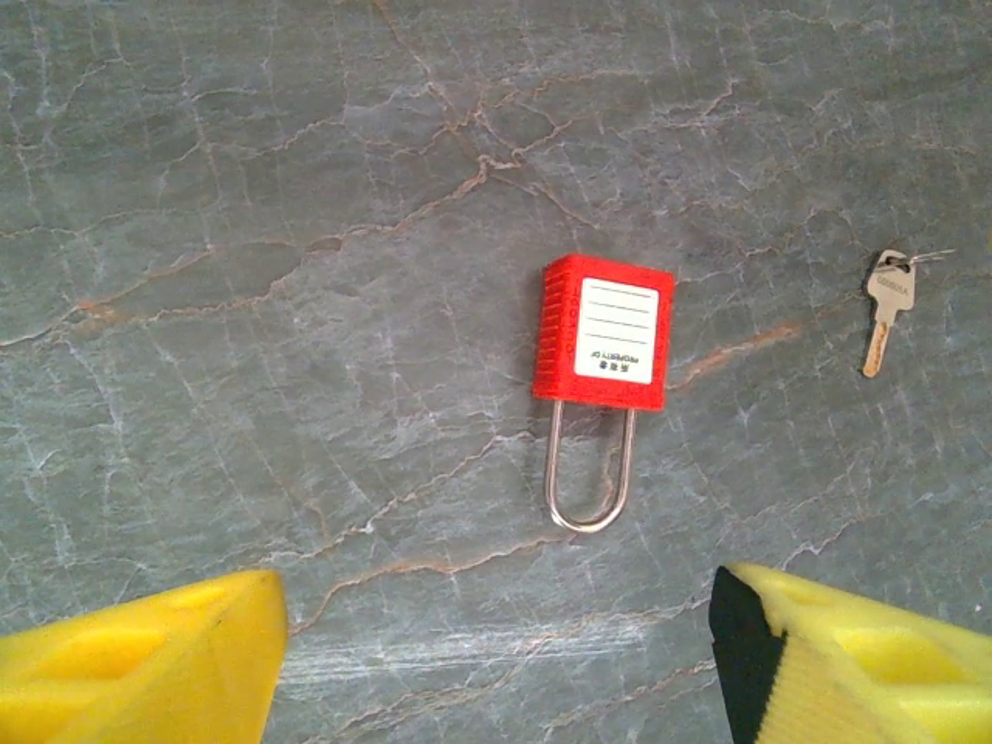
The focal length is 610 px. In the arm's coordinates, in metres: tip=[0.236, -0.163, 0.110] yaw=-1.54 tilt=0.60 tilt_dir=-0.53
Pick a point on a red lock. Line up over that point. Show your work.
Red lock: at (608, 309)
Where the gripper would land: (388, 500)
Error right in the picture: about 0.065 m
Error up in the picture: about 0.058 m
Picture right, in the arm's axes = (cos(yaw), sin(yaw)) = (cos(-1.54), sin(-1.54)) = (0.031, -1.000)
Picture up, in the arm's axes = (-sin(yaw), cos(yaw)) = (1.000, 0.031)
Move = error right * picture right + error up * picture up = 0.065 * (0.031, -1.000) + 0.058 * (1.000, 0.031) = (0.060, -0.063) m
Goal = tip + move = (0.236, -0.163) + (0.060, -0.063) = (0.296, -0.226) m
Distance to move = sqrt(0.060^2 + (-0.063)^2) = 0.087 m
Lined up already (within 0.02 m)? 0.087 >= 0.02, so no
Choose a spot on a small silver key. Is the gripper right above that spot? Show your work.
Small silver key: at (890, 285)
Where the gripper would land: (388, 500)
Error right in the picture: about 0.203 m
Error up in the picture: about 0.075 m
Picture right, in the arm's axes = (cos(yaw), sin(yaw)) = (cos(-1.54), sin(-1.54)) = (0.031, -1.000)
Picture up, in the arm's axes = (-sin(yaw), cos(yaw)) = (1.000, 0.031)
Move = error right * picture right + error up * picture up = 0.203 * (0.031, -1.000) + 0.075 * (1.000, 0.031) = (0.081, -0.201) m
Goal = tip + move = (0.236, -0.163) + (0.081, -0.201) = (0.317, -0.364) m
Distance to move = sqrt(0.081^2 + (-0.201)^2) = 0.217 m
Lined up (within 0.02 m)? 0.217 >= 0.02, so no
